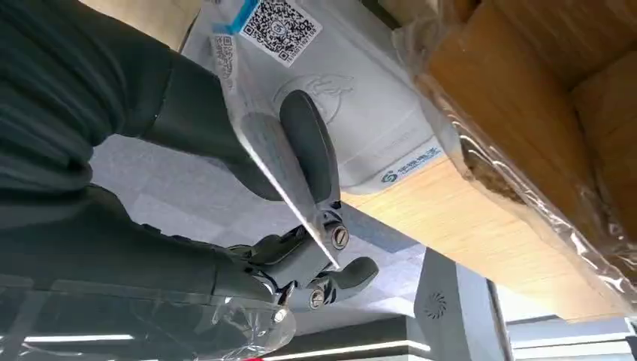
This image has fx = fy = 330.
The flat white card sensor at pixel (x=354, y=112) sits 147 mm from the camera.
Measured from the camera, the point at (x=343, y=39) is 123 mm away.
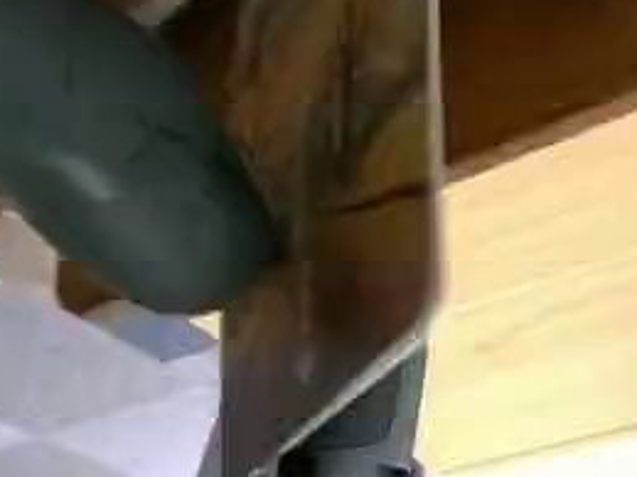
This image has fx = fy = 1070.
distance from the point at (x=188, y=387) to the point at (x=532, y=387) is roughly 1942 mm
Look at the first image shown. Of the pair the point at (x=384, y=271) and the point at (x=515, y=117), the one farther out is the point at (x=384, y=271).
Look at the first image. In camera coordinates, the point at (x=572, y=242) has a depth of 64 mm.
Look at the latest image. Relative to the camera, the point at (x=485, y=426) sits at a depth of 570 mm.
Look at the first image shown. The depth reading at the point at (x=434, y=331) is 1163 mm.
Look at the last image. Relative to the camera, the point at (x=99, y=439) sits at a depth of 2674 mm.
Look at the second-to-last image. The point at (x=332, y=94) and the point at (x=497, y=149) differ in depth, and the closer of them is the point at (x=497, y=149).
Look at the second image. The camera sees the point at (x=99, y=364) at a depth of 2300 mm.
